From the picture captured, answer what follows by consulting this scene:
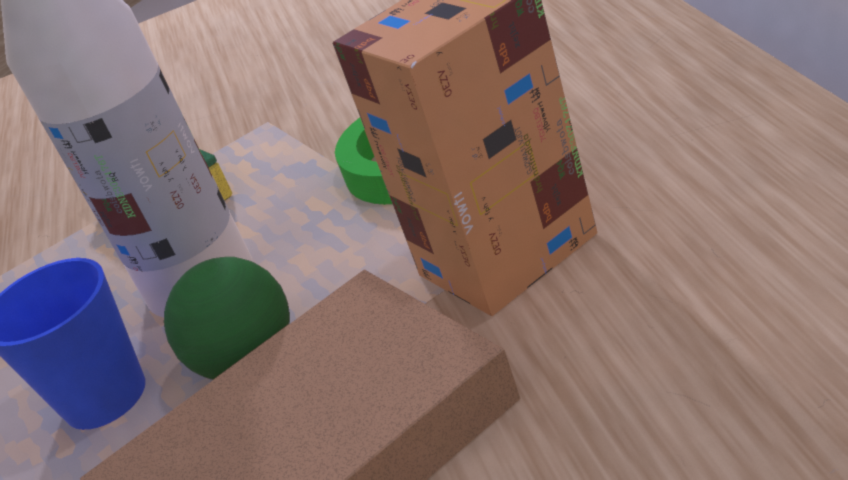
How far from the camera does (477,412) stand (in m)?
0.511

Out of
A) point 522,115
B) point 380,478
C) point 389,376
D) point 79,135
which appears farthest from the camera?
point 79,135

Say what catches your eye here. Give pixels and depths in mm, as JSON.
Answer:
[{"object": "ball", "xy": [223, 313], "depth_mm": 562}, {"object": "cup", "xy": [75, 351], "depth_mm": 571}]

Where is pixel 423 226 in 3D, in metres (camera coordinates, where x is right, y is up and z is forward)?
(0.000, 0.008, 0.589)

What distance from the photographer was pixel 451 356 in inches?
20.26

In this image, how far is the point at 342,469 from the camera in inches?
18.70

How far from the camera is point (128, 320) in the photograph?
27.17 inches

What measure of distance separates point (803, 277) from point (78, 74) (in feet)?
1.323

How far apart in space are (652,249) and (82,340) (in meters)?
0.321

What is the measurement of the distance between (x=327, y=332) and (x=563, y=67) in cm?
33.7

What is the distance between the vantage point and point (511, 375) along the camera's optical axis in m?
0.518

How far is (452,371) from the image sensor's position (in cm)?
50.6

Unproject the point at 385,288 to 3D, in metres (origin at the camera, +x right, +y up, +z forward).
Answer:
(-0.021, -0.027, 0.575)

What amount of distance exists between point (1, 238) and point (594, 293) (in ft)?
1.661

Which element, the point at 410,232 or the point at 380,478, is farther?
the point at 410,232

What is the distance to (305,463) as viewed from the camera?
0.485m

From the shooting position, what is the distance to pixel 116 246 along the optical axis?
25.72 inches
